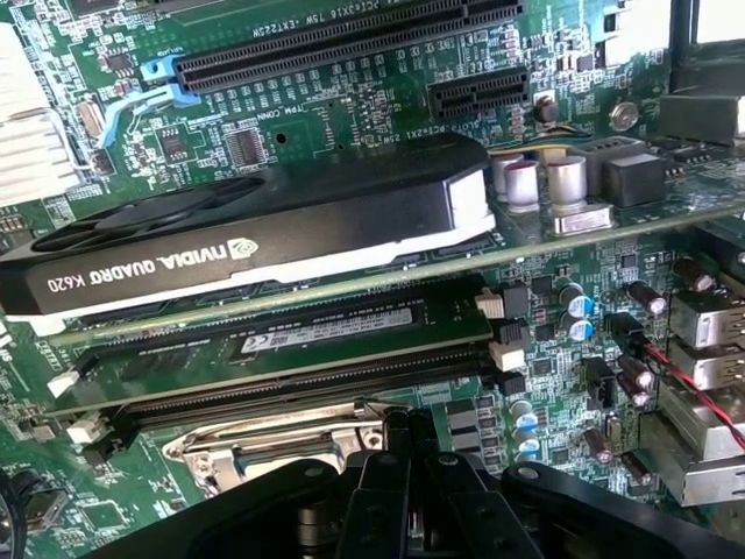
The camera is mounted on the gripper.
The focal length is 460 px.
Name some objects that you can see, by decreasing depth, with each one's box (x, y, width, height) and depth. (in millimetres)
- silver cylindrical capacitor: [583, 427, 29, 38], 179 mm
- silver cylindrical capacitor: [513, 430, 27, 23], 173 mm
- silver cylindrical capacitor: [509, 401, 29, 29], 170 mm
- black PCIe slot: [109, 344, 386, 86], 168 mm
- silver cylindrical capacitor: [617, 374, 34, 35], 160 mm
- silver cylindrical capacitor: [617, 354, 37, 37], 159 mm
- white plastic connector: [66, 411, 41, 34], 158 mm
- silver cylindrical capacitor: [559, 283, 35, 35], 149 mm
- white plastic connector: [47, 370, 33, 28], 146 mm
- silver cylindrical capacitor: [673, 259, 42, 33], 146 mm
- white plastic connector: [489, 342, 37, 30], 145 mm
- silver cylindrical capacitor: [627, 281, 40, 36], 145 mm
- white plastic connector: [475, 288, 29, 31], 135 mm
- green motherboard: [0, 0, 745, 559], 125 mm
- black PCIe slot: [430, 68, 100, 52], 120 mm
- black PCIe slot: [176, 0, 347, 93], 115 mm
- silver cylindrical capacitor: [490, 154, 34, 49], 92 mm
- silver cylindrical capacitor: [504, 161, 35, 53], 83 mm
- silver cylindrical capacitor: [547, 156, 41, 59], 79 mm
- black graphics card: [0, 134, 494, 201], 72 mm

